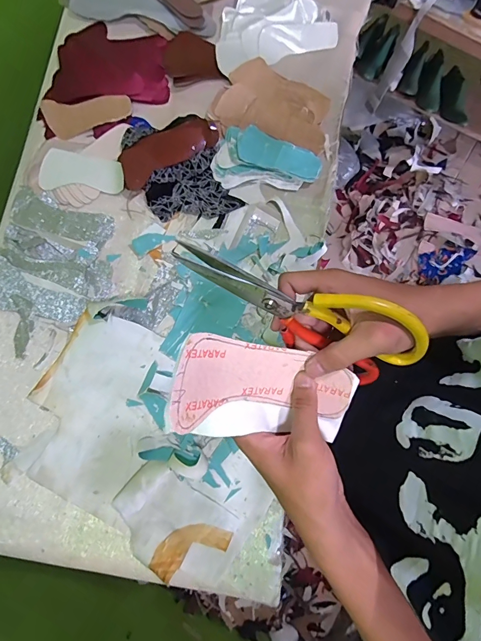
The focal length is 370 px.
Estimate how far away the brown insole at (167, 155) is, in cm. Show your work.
Endpoints: (124, 185), (217, 129)
True span ~ 20.3 cm
Span in the image = sqrt((217 - 124)**2 + (185 - 129)**2) = 109 px
Distance from the camera = focal length * true span / span in the image = 370 * 20.3 / 109 = 68.9 cm
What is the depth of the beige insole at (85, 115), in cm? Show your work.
Endpoints: (41, 114), (132, 108)
True span ~ 17.7 cm
Span in the image = sqrt((132 - 41)**2 + (114 - 108)**2) = 91 px
Distance from the camera = focal length * true span / span in the image = 370 * 17.7 / 91 = 72.0 cm
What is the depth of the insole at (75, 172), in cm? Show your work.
Endpoints: (38, 172), (124, 176)
True span ~ 15.9 cm
Span in the image = sqrt((124 - 38)**2 + (176 - 172)**2) = 86 px
Distance from the camera = focal length * true span / span in the image = 370 * 15.9 / 86 = 68.4 cm
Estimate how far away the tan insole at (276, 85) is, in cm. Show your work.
Endpoints: (235, 69), (328, 112)
True span ~ 19.7 cm
Span in the image = sqrt((328 - 235)**2 + (112 - 69)**2) = 102 px
Distance from the camera = focal length * true span / span in the image = 370 * 19.7 / 102 = 71.5 cm
